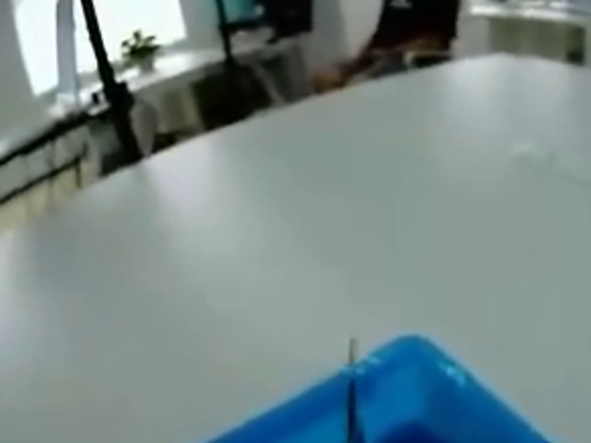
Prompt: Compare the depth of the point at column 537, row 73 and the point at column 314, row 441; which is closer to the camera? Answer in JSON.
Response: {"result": "point at column 314, row 441"}

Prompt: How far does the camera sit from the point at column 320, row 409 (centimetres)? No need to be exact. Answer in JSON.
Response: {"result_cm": 15}

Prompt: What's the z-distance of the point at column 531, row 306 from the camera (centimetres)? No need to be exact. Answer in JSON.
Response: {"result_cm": 23}

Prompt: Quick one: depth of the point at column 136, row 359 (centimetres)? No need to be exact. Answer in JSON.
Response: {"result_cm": 27}

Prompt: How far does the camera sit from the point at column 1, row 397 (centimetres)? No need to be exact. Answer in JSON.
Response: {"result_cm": 25}

